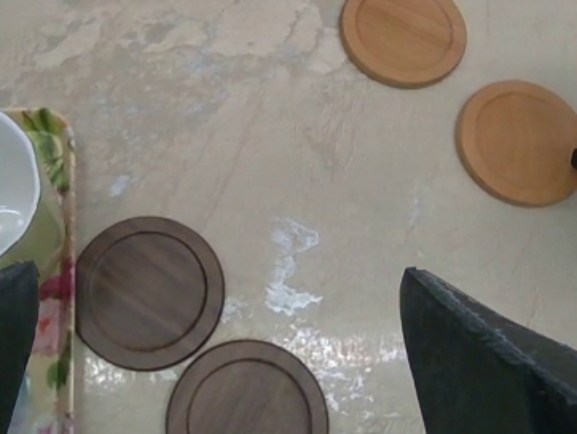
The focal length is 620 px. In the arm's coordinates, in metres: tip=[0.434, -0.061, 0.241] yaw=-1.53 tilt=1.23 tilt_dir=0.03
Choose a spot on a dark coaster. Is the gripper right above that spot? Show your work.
Dark coaster: at (247, 409)
Spot straight below the gripper: (214, 369)
Gap right in the picture ≈ 0.019 m
Gap up in the picture ≈ -0.021 m
Picture right, in the arm's axes = (cos(yaw), sin(yaw)) = (cos(-1.53), sin(-1.53)) = (0.041, -0.999)
Picture up, in the arm's axes = (-sin(yaw), cos(yaw)) = (0.999, 0.041)
Move = gap right * picture right + gap up * picture up = 0.019 * (0.041, -0.999) + (-0.021) * (0.999, 0.041) = (-0.020, -0.020) m
Goal = tip + move = (0.434, -0.061) + (-0.020, -0.020) = (0.414, -0.081) m
Distance to move = sqrt((-0.020)^2 + (-0.020)^2) = 0.028 m
Lined up (within 0.02 m)? 0.028 >= 0.02, so no
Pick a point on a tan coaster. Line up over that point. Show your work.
Tan coaster: at (520, 133)
Spot straight below the gripper: (214, 369)
Gap right in the picture ≈ 0.201 m
Gap up in the picture ≈ 0.153 m
Picture right, in the arm's axes = (cos(yaw), sin(yaw)) = (cos(-1.53), sin(-1.53)) = (0.041, -0.999)
Picture up, in the arm's axes = (-sin(yaw), cos(yaw)) = (0.999, 0.041)
Move = gap right * picture right + gap up * picture up = 0.201 * (0.041, -0.999) + 0.153 * (0.999, 0.041) = (0.161, -0.195) m
Goal = tip + move = (0.434, -0.061) + (0.161, -0.195) = (0.595, -0.256) m
Distance to move = sqrt(0.161^2 + (-0.195)^2) = 0.253 m
Lined up before the move (within 0.02 m)? 0.253 >= 0.02, so no
